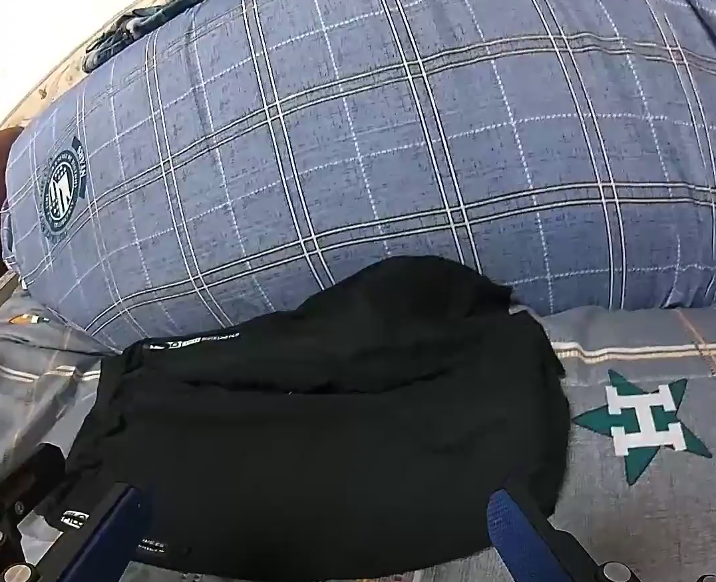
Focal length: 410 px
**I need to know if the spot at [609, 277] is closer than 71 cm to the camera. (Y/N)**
Y

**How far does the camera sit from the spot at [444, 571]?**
~18.7 cm

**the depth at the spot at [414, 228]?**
~41.2 cm

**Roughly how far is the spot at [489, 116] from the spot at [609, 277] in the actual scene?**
~19.7 cm

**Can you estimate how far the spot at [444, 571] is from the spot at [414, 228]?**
~31.2 cm

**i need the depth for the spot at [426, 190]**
~39.9 cm

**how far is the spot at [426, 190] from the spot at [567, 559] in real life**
~36.8 cm

